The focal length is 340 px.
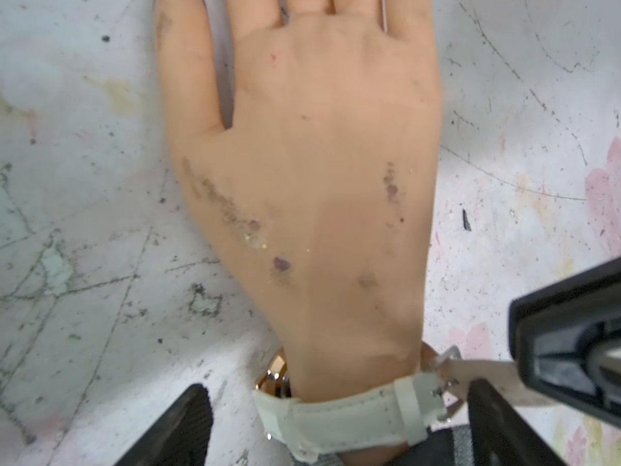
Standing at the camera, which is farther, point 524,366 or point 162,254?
point 162,254

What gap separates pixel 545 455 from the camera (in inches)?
2.62

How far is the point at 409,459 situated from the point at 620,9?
13.27 inches

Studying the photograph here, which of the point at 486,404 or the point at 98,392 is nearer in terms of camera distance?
the point at 486,404

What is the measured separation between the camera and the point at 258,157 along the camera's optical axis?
106 millimetres

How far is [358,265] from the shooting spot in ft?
0.359

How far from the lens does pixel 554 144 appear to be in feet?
0.693

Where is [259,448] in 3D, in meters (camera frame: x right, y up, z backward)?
(-0.019, -0.079, -0.143)

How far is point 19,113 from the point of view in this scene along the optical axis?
0.342 feet

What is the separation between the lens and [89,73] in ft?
0.359

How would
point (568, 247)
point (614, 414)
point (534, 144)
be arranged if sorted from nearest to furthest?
point (614, 414) < point (534, 144) < point (568, 247)

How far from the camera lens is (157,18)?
108 millimetres

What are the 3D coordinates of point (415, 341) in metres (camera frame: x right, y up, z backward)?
(0.036, -0.034, -0.116)

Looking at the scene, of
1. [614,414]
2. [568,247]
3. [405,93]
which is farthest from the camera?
[568,247]

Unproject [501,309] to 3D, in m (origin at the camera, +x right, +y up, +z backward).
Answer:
(0.114, -0.042, -0.198)

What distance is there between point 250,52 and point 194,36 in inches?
0.73

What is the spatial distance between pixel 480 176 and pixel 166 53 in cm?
16.1

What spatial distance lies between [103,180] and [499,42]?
0.208m

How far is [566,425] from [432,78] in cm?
26.1

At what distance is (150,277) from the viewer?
12.2cm

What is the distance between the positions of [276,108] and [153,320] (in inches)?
3.08

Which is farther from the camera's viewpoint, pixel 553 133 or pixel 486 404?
pixel 553 133

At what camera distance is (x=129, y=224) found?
0.118 meters
